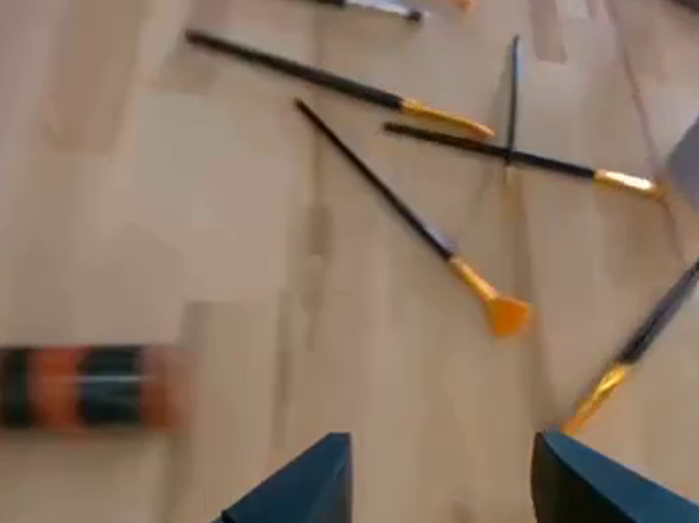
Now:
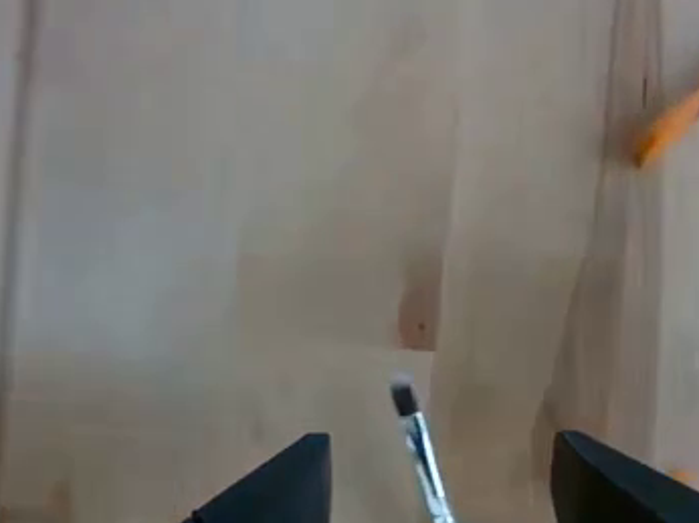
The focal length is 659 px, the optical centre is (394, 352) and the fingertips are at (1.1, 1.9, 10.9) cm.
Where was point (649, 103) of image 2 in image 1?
[555, 418]
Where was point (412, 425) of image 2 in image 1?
out of view
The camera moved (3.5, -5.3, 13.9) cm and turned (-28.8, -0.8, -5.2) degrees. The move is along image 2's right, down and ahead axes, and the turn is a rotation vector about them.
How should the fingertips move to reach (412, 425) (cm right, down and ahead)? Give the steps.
In image 1: out of view, so can't triangulate
Estimated depth ≈ 14.2 cm
Right of the camera = (x − centre x) × depth / focal length = (412 − 394) × 14.2 / 659 = 0.4 cm
Down from the camera = (y − centre y) × depth / focal length = (425 − 352) × 14.2 / 659 = 1.6 cm
From the fingertips = (right, down, depth) − fingertips = (0.4, 1.6, 14.2) − (1.1, 1.9, 10.9) = (-0.7, -0.3, 3.3) cm
Between the fingers? no
